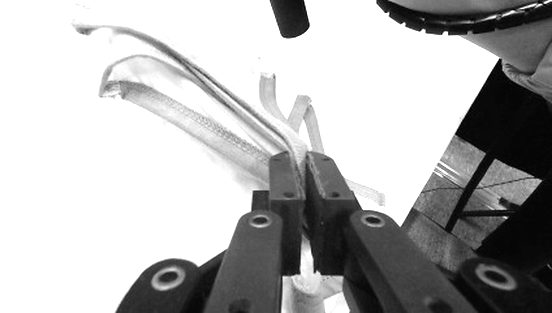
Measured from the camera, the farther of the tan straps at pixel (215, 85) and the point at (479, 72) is the point at (479, 72).
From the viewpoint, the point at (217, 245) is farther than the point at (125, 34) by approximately 22 millimetres.
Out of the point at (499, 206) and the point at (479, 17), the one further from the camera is the point at (499, 206).
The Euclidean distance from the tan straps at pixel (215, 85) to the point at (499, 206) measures 1318 millimetres.
